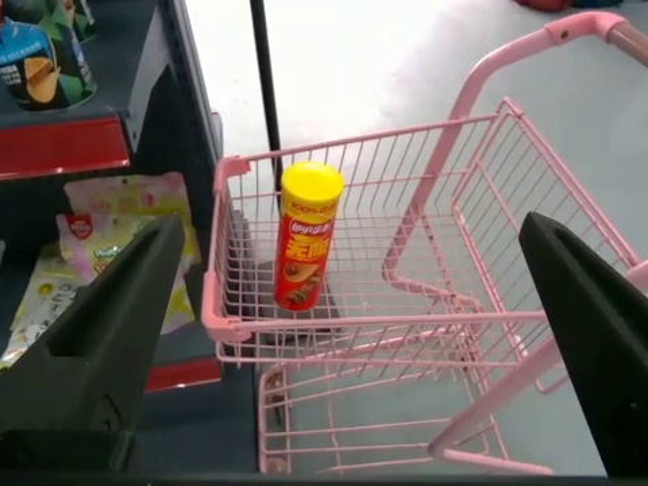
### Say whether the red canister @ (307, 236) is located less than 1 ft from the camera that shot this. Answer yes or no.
No

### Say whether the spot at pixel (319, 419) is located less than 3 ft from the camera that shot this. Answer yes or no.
No

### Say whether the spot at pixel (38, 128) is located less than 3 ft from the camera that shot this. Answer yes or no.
Yes

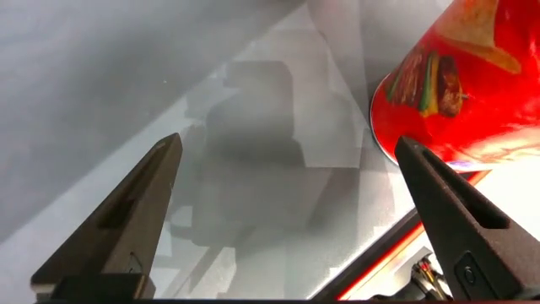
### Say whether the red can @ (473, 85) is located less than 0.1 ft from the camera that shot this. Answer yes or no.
No

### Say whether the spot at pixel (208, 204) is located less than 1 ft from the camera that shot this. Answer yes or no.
Yes

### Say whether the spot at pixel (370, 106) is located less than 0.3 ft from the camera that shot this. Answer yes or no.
No

